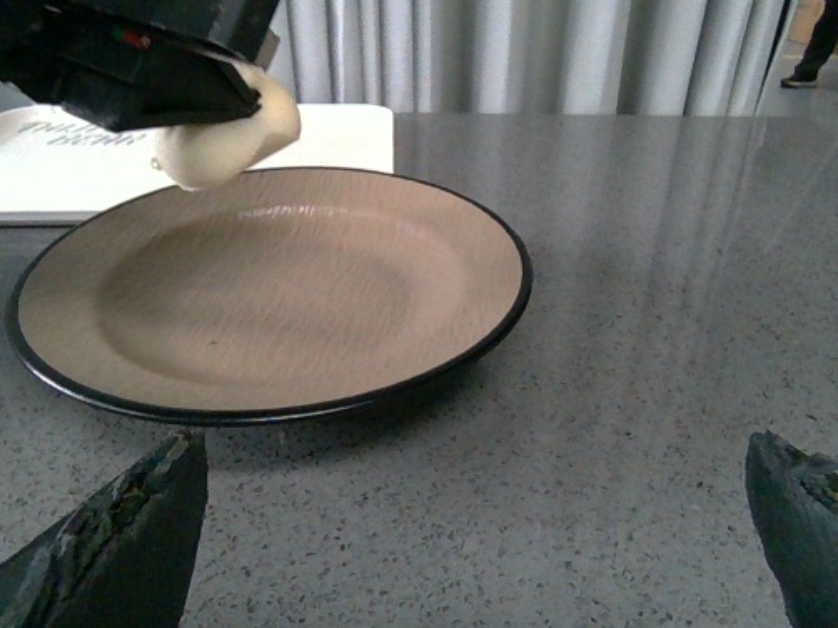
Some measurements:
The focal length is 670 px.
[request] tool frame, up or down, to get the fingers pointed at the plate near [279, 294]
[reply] Move the gripper down.
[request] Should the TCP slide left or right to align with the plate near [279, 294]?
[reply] Should be left.
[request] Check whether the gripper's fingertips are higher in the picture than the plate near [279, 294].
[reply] No.
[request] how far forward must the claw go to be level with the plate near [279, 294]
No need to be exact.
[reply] That'd be 8 in.
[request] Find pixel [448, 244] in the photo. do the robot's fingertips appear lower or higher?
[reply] The robot's fingertips are lower in the photo.
